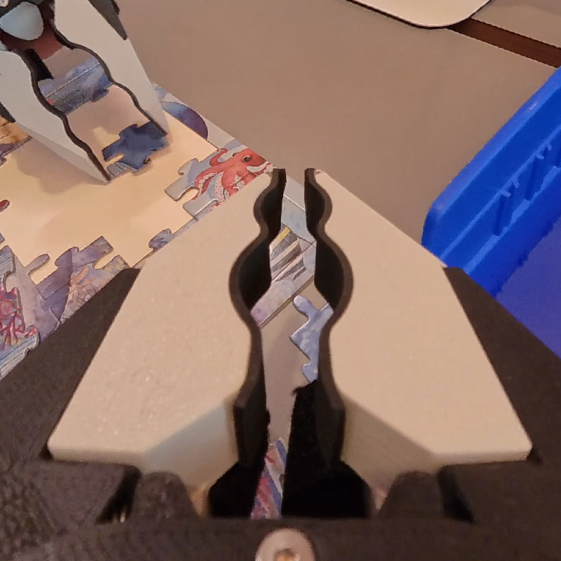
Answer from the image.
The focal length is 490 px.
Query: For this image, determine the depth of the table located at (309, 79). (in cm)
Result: It's 34.4 cm away.
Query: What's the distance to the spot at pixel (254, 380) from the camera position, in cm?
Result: Roughly 7.5 cm.
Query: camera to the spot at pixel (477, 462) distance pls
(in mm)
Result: Close to 66 mm.
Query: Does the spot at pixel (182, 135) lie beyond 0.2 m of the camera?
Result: Yes
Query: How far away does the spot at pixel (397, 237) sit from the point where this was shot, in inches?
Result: About 4.0 in from the camera.
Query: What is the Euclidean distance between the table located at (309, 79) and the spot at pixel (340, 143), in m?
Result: I get 0.071 m.
